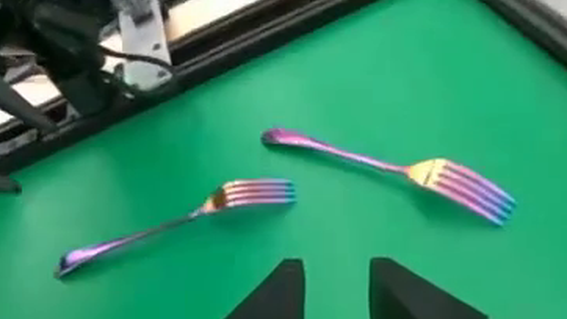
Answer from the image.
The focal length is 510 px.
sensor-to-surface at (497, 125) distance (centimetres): 36.1
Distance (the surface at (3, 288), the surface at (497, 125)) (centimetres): 40.0
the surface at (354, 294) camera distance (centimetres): 30.5
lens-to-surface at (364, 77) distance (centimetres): 44.1
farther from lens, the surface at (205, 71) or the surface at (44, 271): surface at (205, 71)
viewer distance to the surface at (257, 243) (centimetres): 35.5
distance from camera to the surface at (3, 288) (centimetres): 40.1
